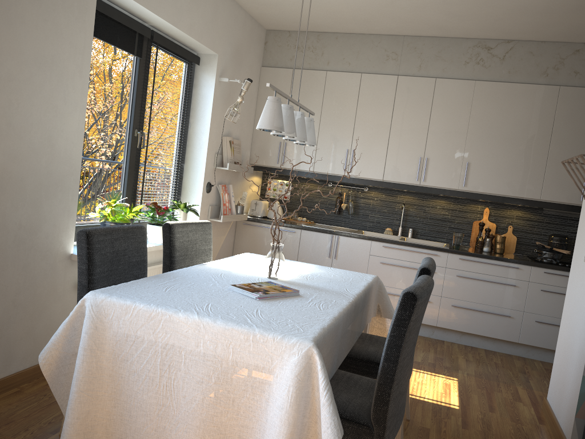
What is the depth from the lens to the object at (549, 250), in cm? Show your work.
Edge pixels: (535, 251), (561, 252)
Actual span parallel to the image plane ~ 24.1 cm
Span in pixels = sqrt((561 - 535)**2 + (252 - 251)**2) = 26 px
Focal length ~ 510 px
Depth = focal length * actual span / span in pixels = 510 * 24.1 / 26 = 472.7 cm
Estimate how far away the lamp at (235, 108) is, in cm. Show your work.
Edge pixels: (249, 78), (229, 120)
Actual span parallel to the image plane ~ 41.0 cm
Span in pixels = sqrt((249 - 229)**2 + (120 - 78)**2) = 47 px
Depth = focal length * actual span / span in pixels = 510 * 41.0 / 47 = 444.9 cm
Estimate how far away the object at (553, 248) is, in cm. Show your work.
Edge pixels: (535, 243), (570, 253)
Actual span parallel to the image plane ~ 33.5 cm
Span in pixels = sqrt((570 - 535)**2 + (253 - 243)**2) = 36 px
Depth = focal length * actual span / span in pixels = 510 * 33.5 / 36 = 474.6 cm
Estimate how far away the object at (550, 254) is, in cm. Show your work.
Edge pixels: (534, 251), (562, 256)
Actual span parallel to the image plane ~ 26.8 cm
Span in pixels = sqrt((562 - 534)**2 + (256 - 251)**2) = 28 px
Depth = focal length * actual span / span in pixels = 510 * 26.8 / 28 = 488.1 cm
